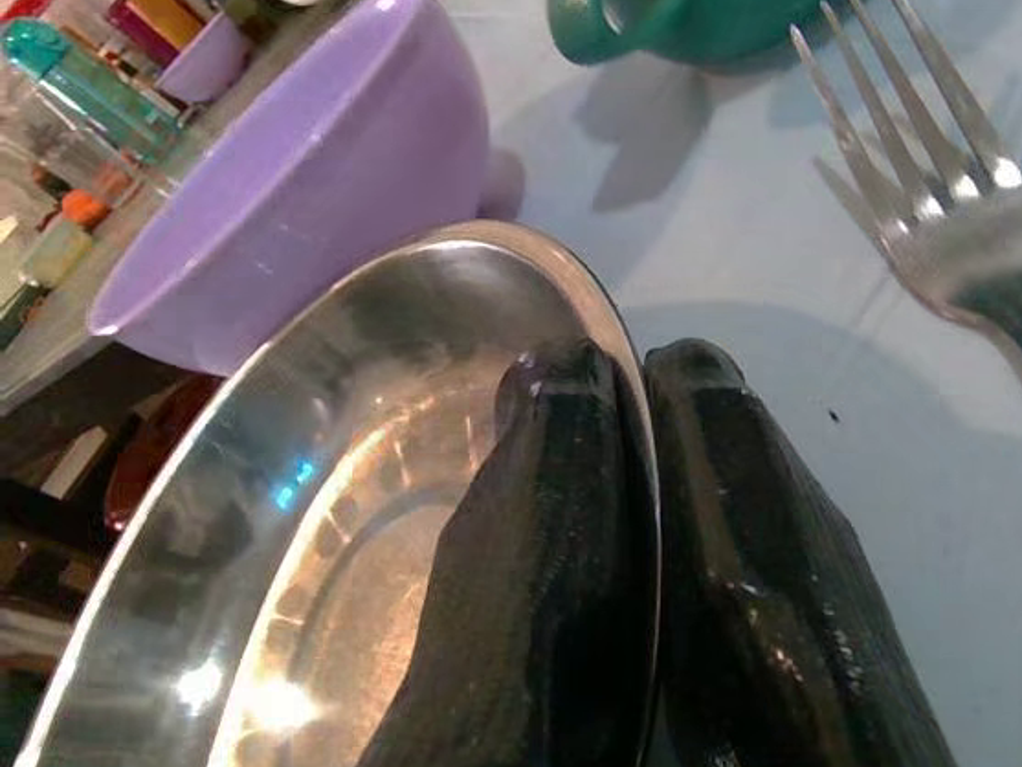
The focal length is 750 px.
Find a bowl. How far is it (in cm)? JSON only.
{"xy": [360, 153], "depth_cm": 16.3}
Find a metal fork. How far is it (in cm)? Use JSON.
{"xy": [964, 232], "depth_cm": 11.2}
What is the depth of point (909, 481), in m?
0.097
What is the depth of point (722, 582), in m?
0.062
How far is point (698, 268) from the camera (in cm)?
14.6
